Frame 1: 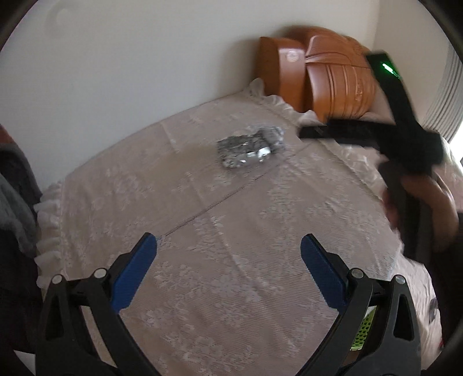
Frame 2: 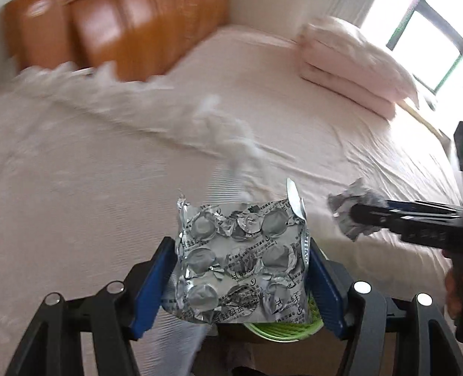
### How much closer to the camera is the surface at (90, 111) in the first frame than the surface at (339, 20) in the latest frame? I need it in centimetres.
68.7 cm

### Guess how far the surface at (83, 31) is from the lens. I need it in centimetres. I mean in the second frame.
37.4 cm

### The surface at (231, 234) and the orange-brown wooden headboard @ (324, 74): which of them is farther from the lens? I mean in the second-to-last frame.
The orange-brown wooden headboard @ (324, 74)

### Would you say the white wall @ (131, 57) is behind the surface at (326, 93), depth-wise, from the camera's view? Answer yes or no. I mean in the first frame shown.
No

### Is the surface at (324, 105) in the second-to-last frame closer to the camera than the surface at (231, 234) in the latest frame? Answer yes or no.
No

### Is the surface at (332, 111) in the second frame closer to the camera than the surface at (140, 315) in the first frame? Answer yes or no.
No

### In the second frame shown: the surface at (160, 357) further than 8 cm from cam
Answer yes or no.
Yes

